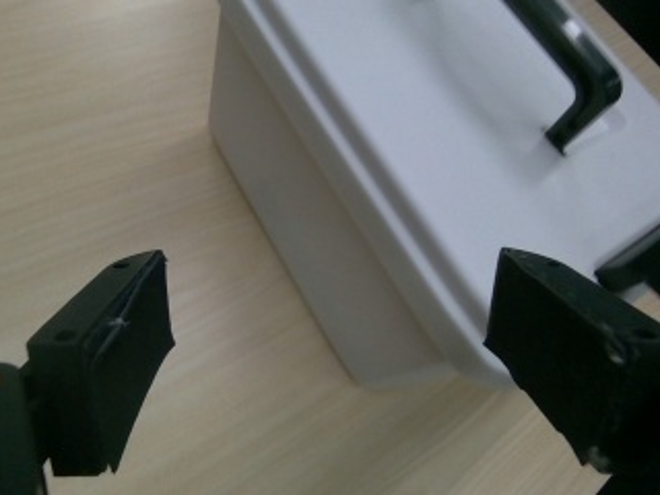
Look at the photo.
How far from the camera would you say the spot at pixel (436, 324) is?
Close to 16.9 cm.
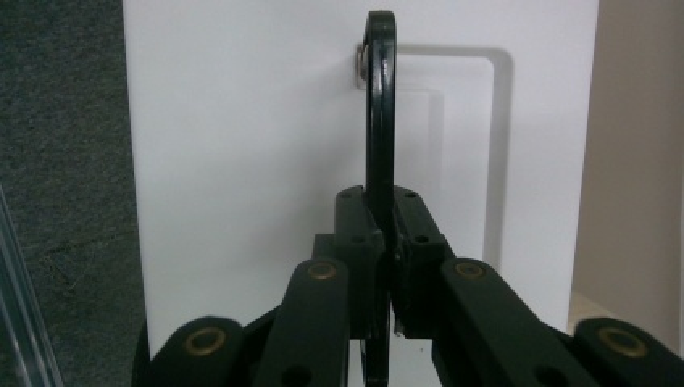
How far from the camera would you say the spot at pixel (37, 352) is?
Close to 87.1 cm.
